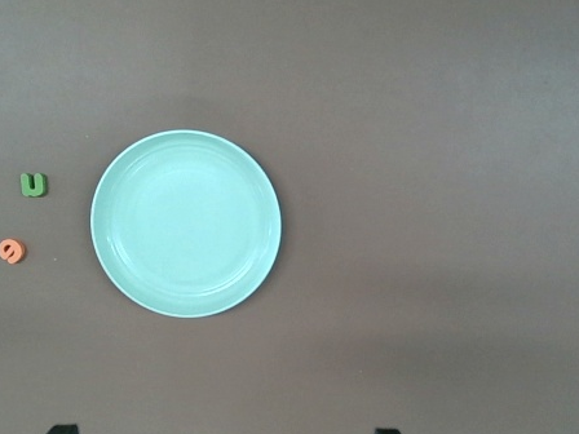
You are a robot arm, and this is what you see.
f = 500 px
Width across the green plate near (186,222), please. 20.0 cm
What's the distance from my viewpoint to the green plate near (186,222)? 54.4 cm
